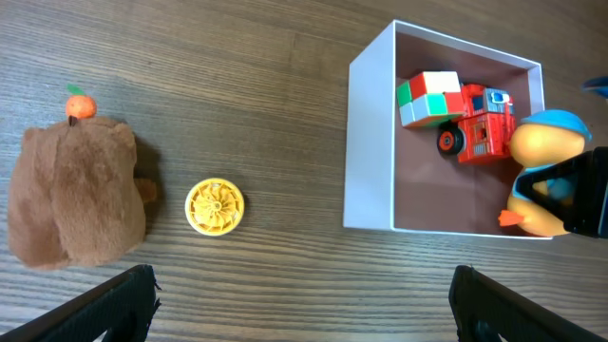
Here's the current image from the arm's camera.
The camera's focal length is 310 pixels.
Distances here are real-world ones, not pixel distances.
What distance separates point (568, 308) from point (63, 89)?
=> About 655 mm
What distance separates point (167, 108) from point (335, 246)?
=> About 219 mm
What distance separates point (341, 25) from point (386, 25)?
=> About 64 mm
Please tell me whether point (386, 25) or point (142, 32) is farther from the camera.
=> Point (386, 25)
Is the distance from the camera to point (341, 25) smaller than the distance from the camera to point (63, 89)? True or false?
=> False
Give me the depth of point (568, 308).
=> About 424 mm
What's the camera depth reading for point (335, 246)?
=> About 329 mm
